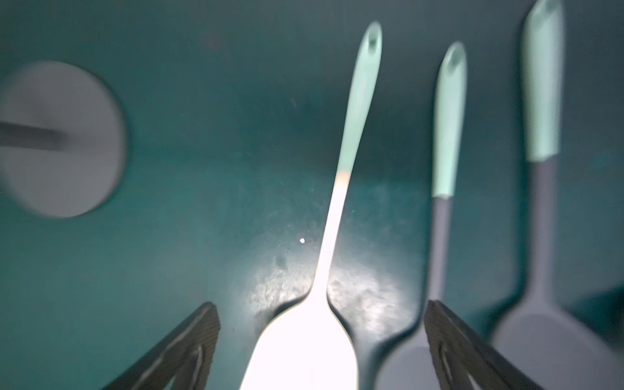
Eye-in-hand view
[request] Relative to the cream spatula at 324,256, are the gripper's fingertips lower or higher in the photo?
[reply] The gripper's fingertips are lower in the photo.
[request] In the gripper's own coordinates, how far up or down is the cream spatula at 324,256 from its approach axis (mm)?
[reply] It's 54mm down in the gripper's frame.
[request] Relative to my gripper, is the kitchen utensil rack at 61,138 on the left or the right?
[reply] Left, no doubt.
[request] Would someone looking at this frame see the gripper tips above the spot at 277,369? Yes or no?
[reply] Yes.
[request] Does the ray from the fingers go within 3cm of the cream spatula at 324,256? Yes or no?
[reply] no
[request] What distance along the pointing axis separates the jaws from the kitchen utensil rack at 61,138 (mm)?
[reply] 151mm from the fingertips.
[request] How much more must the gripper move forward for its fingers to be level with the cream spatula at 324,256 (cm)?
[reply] 9.3cm more.
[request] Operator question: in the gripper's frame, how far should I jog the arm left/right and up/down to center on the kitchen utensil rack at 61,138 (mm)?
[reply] Move 260mm left and 33mm up.
